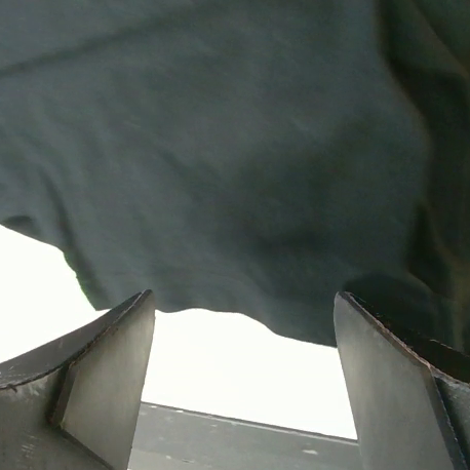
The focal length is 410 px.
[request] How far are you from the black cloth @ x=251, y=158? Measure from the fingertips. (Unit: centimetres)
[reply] 5.2 cm.
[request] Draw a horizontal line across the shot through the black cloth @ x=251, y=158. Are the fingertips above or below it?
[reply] Below.
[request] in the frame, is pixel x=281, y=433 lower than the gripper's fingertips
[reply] Yes.
